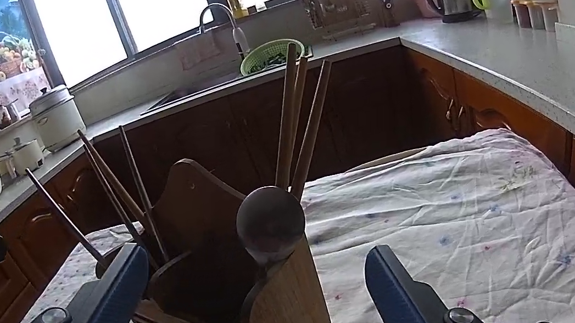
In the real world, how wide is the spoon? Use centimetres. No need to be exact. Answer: 4cm, roughly.
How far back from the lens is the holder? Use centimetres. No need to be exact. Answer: The camera is 15cm from the holder.
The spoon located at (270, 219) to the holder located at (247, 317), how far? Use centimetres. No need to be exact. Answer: That's roughly 5cm.
